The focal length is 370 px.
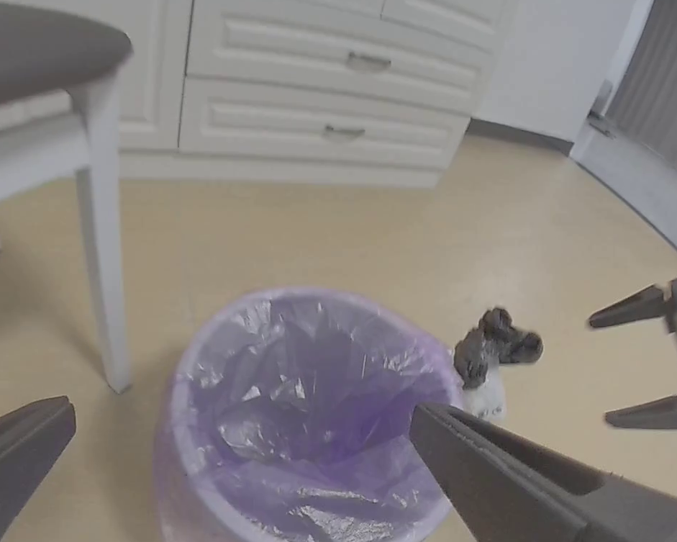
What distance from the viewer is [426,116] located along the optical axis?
959mm

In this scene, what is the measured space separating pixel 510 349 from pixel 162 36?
80.0cm

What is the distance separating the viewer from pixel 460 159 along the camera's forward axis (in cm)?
150.4

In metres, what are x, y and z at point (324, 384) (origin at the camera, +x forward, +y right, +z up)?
(0.331, -0.010, -0.100)

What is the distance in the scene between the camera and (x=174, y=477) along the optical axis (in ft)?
0.692

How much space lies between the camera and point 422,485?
24.6 cm

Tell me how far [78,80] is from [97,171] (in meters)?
0.083

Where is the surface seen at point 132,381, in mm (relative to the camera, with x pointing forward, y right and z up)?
(450, -271, -159)

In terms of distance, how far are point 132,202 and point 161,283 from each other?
0.246 metres

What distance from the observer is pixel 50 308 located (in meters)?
0.464

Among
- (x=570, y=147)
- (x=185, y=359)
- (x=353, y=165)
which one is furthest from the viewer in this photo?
(x=570, y=147)

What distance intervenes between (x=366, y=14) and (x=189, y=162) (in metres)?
0.518

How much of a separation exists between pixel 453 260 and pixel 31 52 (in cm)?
91.7

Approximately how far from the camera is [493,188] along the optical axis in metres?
1.389

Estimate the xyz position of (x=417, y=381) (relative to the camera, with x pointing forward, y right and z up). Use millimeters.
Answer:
(323, 69, -94)

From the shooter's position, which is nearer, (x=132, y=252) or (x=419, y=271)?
(x=132, y=252)

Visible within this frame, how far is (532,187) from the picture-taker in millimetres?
1566

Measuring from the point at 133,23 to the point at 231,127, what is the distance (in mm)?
306

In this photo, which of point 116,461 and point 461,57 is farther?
point 461,57

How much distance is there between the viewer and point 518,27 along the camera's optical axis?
149.9 cm

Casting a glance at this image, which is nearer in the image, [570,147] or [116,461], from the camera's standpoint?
[116,461]

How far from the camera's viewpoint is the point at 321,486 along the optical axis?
0.234 m

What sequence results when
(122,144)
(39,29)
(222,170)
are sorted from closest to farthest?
(39,29), (122,144), (222,170)
